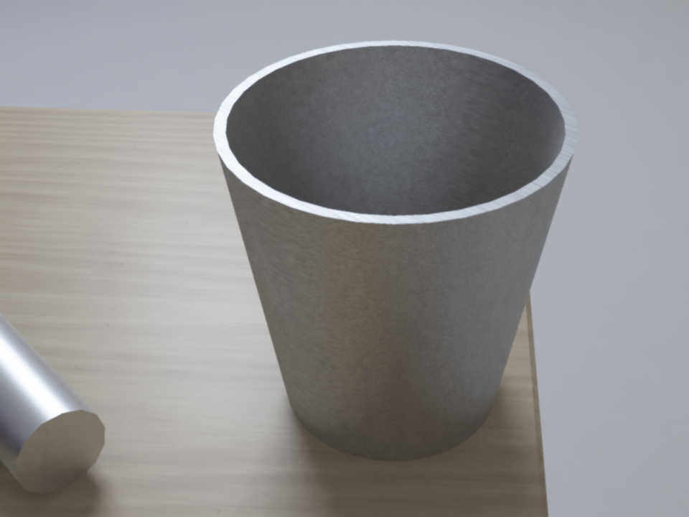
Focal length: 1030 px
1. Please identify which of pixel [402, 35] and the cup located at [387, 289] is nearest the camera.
the cup located at [387, 289]
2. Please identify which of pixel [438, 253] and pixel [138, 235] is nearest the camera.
pixel [438, 253]
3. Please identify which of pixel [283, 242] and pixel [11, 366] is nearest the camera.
pixel [283, 242]
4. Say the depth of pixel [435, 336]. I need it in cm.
25.2 cm
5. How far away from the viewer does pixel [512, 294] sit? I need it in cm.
25.8 cm
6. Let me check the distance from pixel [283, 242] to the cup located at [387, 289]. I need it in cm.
2.7 cm
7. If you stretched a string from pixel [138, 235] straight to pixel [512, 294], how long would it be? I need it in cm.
17.0 cm
